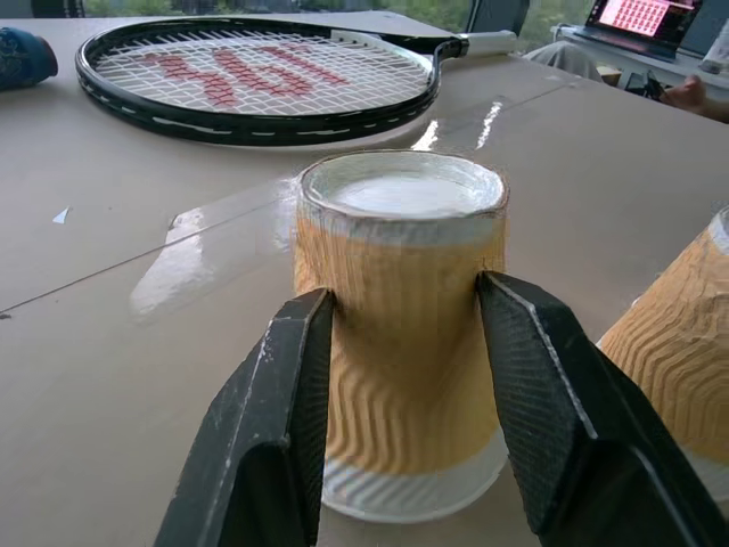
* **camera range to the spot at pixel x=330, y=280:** 0.103m
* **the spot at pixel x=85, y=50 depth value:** 0.357m
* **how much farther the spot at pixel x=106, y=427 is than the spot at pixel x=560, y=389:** 0.077m
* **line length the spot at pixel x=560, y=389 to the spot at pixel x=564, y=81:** 0.702m
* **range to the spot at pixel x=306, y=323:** 0.081m
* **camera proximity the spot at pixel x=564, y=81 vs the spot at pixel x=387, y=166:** the spot at pixel x=387, y=166
